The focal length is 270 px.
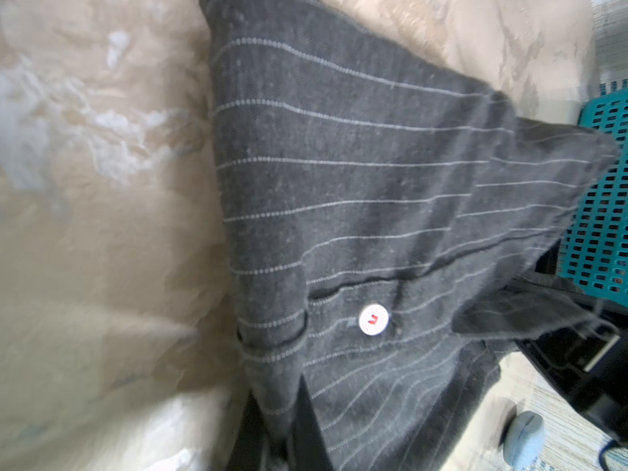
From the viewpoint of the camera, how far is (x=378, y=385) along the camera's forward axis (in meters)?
0.141

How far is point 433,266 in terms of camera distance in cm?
14.4

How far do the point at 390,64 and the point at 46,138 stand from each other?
0.362ft

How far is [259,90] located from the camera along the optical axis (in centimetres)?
7.3

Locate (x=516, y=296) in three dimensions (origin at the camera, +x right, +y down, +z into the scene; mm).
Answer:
(136, 38, 209)

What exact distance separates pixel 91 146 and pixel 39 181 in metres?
0.014

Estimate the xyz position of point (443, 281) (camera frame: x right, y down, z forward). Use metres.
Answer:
(0.065, 0.022, 0.151)

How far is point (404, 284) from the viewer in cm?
12.9

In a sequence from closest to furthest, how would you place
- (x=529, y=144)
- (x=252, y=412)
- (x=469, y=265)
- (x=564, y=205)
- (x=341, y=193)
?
(x=252, y=412) < (x=341, y=193) < (x=469, y=265) < (x=529, y=144) < (x=564, y=205)

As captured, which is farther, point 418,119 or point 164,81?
point 418,119

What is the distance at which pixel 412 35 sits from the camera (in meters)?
0.139

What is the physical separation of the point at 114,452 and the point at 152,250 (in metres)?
0.059

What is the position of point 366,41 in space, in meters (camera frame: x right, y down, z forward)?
(0.017, -0.062, 0.094)

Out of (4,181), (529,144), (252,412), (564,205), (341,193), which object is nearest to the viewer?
(4,181)

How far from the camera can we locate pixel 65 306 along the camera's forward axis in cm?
6.2

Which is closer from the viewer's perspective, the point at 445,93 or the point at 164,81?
the point at 164,81

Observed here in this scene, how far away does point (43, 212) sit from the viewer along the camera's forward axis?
5.6cm

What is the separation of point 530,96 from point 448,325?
250 mm

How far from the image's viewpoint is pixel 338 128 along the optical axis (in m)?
0.089

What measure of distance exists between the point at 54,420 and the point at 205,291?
0.161 feet

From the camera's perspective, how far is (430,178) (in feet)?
0.410

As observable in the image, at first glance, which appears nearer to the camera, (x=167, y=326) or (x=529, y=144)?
(x=167, y=326)

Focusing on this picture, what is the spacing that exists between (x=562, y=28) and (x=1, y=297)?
49.2 centimetres
